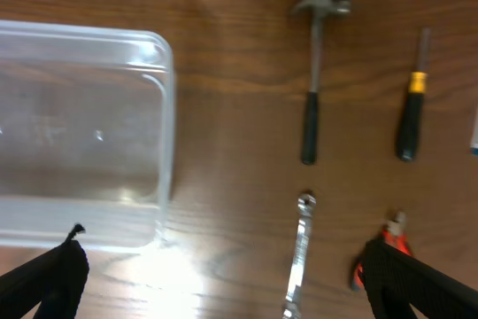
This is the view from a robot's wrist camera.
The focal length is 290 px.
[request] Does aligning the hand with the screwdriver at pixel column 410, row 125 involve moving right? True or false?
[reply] true
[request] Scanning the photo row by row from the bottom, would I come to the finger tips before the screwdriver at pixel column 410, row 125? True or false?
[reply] True.
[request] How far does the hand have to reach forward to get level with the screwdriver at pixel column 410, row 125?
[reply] 23.4 cm along the approach axis.
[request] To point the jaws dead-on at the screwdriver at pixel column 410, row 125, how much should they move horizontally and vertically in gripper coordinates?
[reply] Move 20.9 cm right and 2.7 cm down.
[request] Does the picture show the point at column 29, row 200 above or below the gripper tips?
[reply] The point at column 29, row 200 appears above the gripper tips in the picture.
